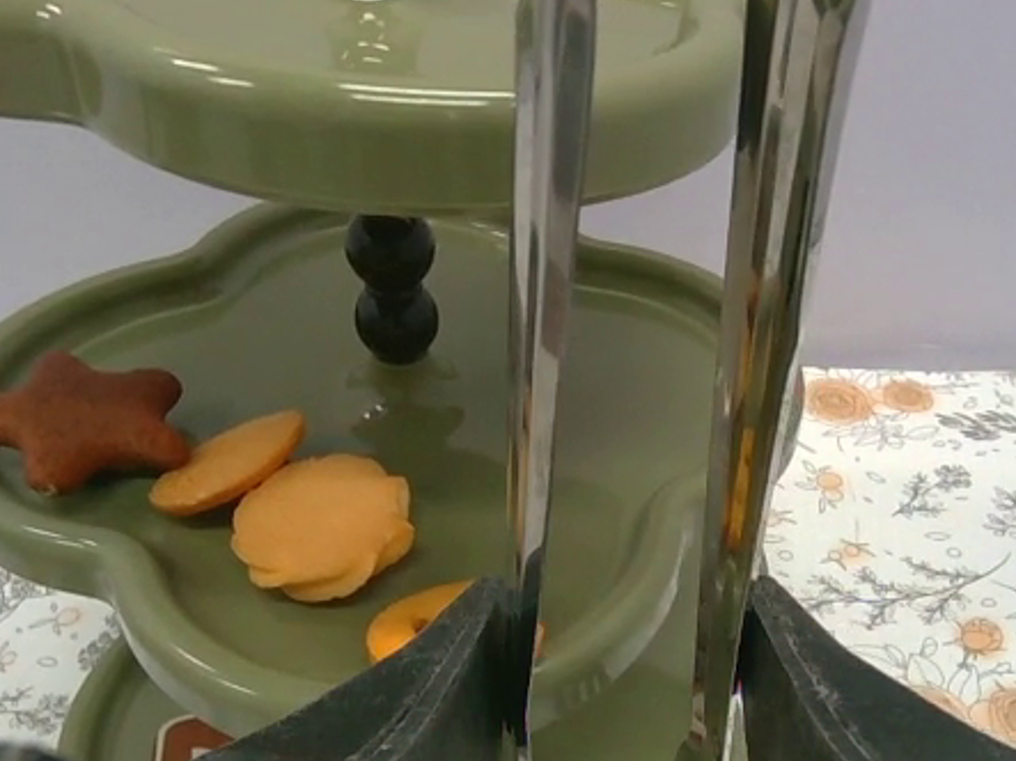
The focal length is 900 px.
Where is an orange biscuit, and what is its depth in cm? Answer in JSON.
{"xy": [248, 452], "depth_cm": 22.7}
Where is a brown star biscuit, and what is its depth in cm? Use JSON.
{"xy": [79, 422], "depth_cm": 22.9}
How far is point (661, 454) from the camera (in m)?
0.258
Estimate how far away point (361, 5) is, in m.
0.182
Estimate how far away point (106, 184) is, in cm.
45.1
